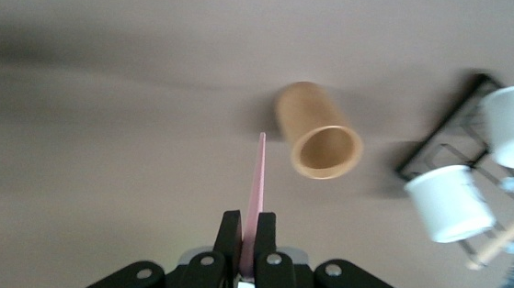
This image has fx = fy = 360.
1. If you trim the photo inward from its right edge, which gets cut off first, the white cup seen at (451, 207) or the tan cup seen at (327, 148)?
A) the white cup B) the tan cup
A)
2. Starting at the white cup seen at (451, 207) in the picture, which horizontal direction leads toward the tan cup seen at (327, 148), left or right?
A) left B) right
A)
